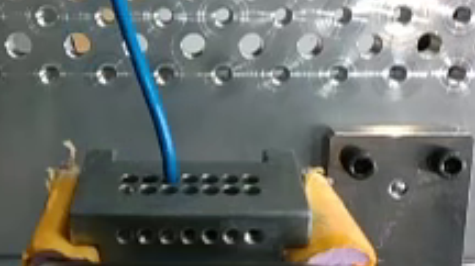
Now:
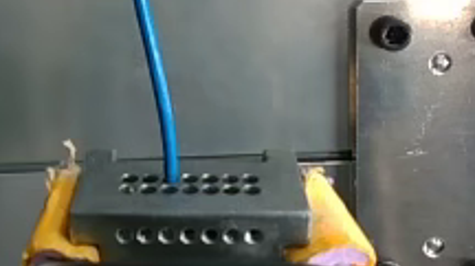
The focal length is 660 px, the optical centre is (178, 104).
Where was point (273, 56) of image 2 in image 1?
hidden
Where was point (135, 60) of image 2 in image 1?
hidden
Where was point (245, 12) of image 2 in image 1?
[233, 135]
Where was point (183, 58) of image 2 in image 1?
hidden
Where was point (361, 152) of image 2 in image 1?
hidden
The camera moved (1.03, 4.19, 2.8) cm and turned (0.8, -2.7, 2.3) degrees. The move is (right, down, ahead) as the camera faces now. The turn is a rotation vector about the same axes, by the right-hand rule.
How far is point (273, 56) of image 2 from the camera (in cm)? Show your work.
In image 1: hidden, so can't triangulate
Depth: about 20.9 cm
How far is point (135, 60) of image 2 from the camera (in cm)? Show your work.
In image 1: hidden, so can't triangulate
Depth: about 21.1 cm
